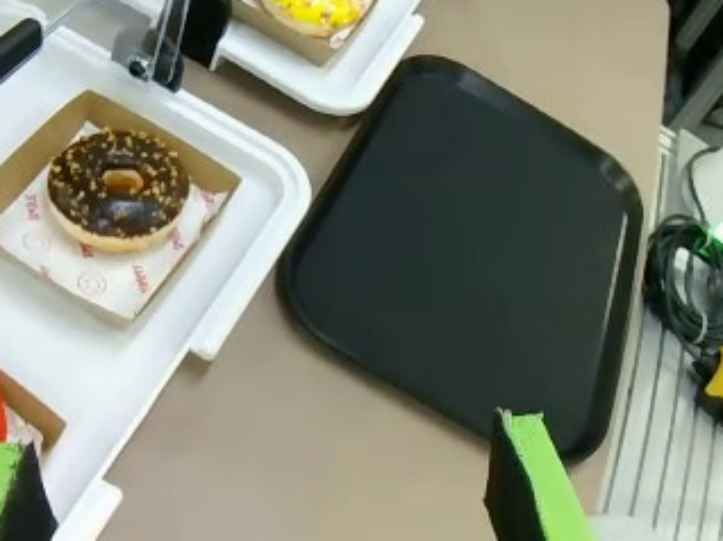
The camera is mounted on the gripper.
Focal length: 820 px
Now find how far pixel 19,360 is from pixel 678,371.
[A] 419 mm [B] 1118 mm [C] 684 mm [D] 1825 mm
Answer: C
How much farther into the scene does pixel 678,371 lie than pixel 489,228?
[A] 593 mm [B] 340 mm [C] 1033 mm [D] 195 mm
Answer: D
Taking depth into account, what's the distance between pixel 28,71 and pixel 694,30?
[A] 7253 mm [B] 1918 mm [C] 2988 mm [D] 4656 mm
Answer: B
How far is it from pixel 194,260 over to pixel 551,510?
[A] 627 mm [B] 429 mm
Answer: B
